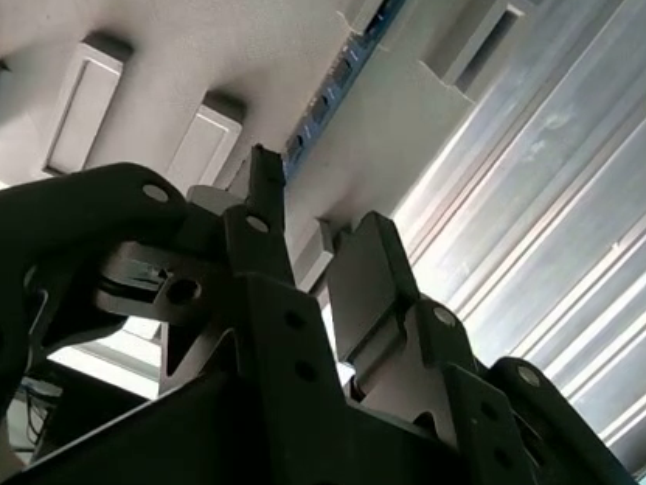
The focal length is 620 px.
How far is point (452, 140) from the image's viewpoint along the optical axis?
0.832ft

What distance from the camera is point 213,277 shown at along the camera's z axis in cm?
10.9

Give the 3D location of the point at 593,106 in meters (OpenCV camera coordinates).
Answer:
(0.106, -0.053, 0.251)

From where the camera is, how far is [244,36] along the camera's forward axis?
0.222m

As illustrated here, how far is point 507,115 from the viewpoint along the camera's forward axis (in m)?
0.250

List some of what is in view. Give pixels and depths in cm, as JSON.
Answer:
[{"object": "ram", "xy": [351, 53], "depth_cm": 21.5}]

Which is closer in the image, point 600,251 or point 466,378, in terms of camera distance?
point 466,378

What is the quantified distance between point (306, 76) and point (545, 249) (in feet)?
0.440

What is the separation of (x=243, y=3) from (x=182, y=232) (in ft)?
0.441

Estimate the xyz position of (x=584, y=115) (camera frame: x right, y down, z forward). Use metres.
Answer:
(0.103, -0.050, 0.253)

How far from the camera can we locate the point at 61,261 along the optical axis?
0.088 m

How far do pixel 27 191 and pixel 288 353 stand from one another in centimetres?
4.8

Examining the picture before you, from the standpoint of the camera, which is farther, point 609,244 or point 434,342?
point 609,244

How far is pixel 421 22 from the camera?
0.737ft

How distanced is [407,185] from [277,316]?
177 mm

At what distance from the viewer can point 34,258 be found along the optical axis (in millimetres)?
82

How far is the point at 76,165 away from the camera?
0.234m

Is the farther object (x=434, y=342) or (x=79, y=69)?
(x=79, y=69)
